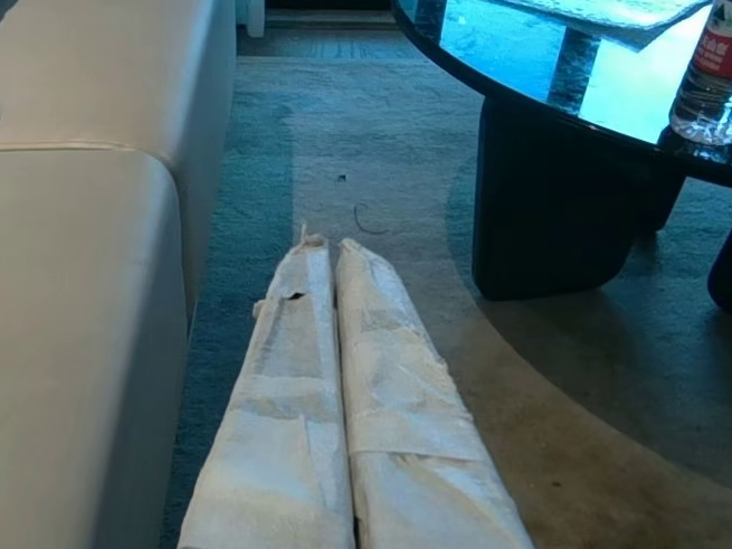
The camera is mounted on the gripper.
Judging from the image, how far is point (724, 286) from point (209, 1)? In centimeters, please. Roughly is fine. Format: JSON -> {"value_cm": 89}
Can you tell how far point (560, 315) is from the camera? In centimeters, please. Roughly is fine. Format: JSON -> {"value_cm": 118}
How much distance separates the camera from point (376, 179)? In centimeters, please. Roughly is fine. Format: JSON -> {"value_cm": 145}
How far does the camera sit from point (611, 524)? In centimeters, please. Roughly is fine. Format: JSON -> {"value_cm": 90}
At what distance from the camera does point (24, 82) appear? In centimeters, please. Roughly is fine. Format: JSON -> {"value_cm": 73}
